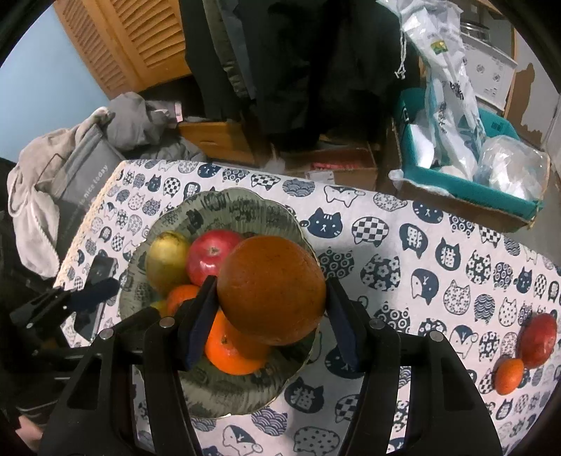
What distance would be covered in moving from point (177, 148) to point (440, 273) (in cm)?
87.7

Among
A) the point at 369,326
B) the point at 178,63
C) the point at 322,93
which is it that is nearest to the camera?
the point at 369,326

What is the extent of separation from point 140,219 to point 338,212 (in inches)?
12.62

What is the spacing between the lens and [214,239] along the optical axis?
20.3cm

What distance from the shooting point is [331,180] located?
54.4 cm

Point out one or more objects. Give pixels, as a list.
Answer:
- small orange (510,375)
- red apple (538,338)
- teal crate (491,182)

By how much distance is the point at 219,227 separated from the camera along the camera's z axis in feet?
0.92

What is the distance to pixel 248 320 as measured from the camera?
0.323ft

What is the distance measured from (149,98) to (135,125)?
23.9cm

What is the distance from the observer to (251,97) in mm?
403

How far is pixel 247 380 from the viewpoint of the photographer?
0.18 metres

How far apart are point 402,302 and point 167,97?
1.00 m

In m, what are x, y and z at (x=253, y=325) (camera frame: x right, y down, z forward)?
(-0.009, 0.048, 0.098)

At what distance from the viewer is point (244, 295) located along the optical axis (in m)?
0.10

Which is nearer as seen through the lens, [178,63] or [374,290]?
[374,290]

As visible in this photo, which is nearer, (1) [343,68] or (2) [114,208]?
(1) [343,68]

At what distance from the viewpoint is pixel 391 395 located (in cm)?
4.0

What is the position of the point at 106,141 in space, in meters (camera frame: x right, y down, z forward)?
(-0.427, -0.221, 0.409)
